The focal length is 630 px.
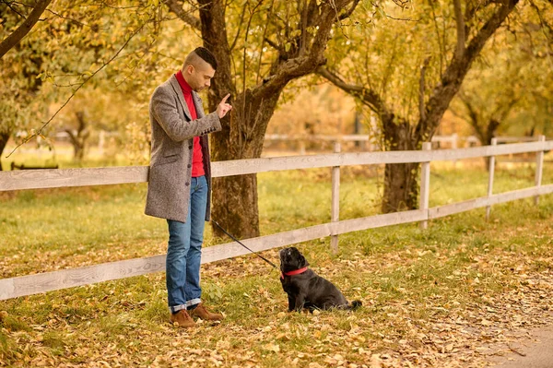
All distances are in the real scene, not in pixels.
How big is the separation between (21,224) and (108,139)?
14.1 m

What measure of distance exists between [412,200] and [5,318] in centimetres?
751

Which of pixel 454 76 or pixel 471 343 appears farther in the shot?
pixel 454 76

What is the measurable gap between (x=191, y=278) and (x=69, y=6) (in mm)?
4724

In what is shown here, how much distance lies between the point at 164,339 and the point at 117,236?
526 centimetres

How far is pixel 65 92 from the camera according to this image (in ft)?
46.3

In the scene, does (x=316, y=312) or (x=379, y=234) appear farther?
(x=379, y=234)

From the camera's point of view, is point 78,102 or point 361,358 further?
point 78,102

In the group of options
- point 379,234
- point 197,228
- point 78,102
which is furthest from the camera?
point 78,102

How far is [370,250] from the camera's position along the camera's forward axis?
8164mm

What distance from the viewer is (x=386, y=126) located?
35.8ft

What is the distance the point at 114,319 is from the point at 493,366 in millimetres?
2972

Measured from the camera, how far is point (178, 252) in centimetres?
521

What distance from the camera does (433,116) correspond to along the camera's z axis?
35.5 feet

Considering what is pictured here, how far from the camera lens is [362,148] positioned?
1045 inches

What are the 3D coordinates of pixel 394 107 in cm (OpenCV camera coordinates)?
(207, -134, 1105)

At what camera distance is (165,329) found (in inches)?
203

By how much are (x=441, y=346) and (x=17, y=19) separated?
11164 millimetres

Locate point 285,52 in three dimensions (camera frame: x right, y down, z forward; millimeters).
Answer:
(112, -1690, 8102)

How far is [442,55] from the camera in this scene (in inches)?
431

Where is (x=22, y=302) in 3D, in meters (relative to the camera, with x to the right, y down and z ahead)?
(-2.36, 1.11, 5.88)

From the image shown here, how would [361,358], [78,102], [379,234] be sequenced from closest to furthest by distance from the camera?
1. [361,358]
2. [379,234]
3. [78,102]

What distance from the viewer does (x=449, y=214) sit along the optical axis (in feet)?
32.7
